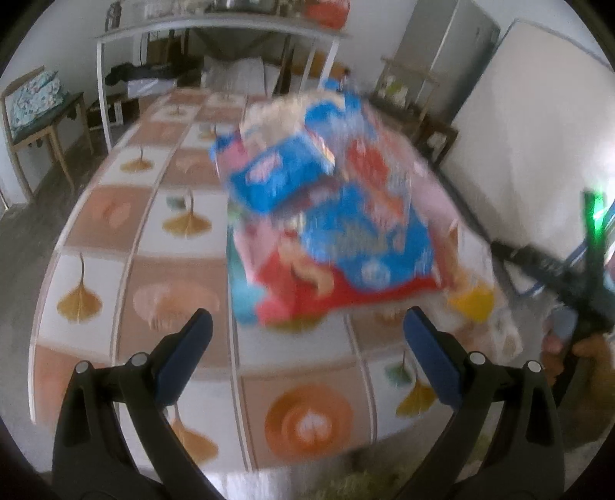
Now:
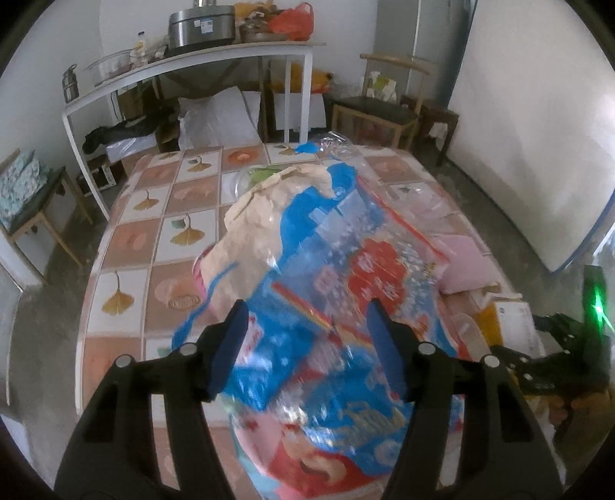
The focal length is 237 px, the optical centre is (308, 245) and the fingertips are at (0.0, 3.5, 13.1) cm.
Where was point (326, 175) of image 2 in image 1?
[341, 100]
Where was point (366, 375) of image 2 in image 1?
[358, 203]
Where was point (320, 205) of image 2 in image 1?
[334, 113]
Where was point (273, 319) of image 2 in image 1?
[291, 154]
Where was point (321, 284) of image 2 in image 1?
[328, 147]
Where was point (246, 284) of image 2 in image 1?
[273, 138]
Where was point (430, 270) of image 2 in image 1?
[408, 176]
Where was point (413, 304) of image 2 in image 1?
[393, 187]
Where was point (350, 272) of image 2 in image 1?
[349, 148]
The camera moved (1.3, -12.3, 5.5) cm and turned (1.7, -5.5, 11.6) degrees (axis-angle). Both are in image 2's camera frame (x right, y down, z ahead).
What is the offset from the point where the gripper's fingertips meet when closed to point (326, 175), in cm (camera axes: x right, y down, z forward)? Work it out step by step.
In image 1: (341, 100)
Lens distortion: too large to triangulate
Estimated depth ~ 20.6 cm
Right of the camera = (x - centre x) * depth / focal length = (326 - 308) * 20.6 / 237 = 1.6 cm
Down from the camera = (y - centre y) * depth / focal length = (175 - 245) * 20.6 / 237 = -6.1 cm
From the fingertips = (right, down, depth) - fingertips = (1.6, -6.1, 20.6) - (0.0, 3.5, 13.1) = (1.6, -9.6, 7.5) cm
Between the fingers? no
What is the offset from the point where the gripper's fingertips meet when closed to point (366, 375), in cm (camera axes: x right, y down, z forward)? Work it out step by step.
In image 1: (358, 203)
Lens distortion: too large to triangulate
Estimated depth ~ 13.6 cm
Right of the camera ~ 3.8 cm
Down from the camera ~ 8.6 cm
From the fingertips = (right, down, depth) - fingertips = (3.8, 8.6, 13.6) - (0.0, 3.5, 13.1) = (3.8, 5.1, 0.5) cm
Between the fingers? no
